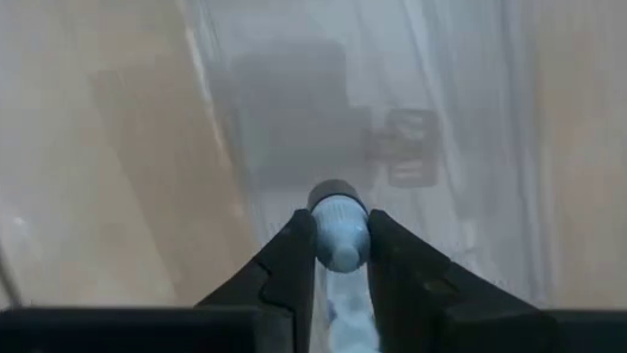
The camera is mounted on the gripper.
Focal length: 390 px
1. Is the point at [78, 154] further back in the scene than the pale round cap at pixel [339, 233]? Answer yes or no.
yes
2. From where the camera sits, does the point at [551, 53] lie nearer than the point at [595, 302]? Answer yes or no.
yes
3. How much distance separates the camera from the point at [517, 131], in inches? Round it.
6 inches
4. What's the distance to the point at [137, 5] from the camera position, in inches? Round it.
6 inches
5. Q: distance between the pale round cap at pixel [339, 233] and the point at [219, 72], in inches? Round it.
3 inches
6. Length of the straight line joining the point at [551, 53] and the point at [595, 302], in inches? Round it.
4 inches
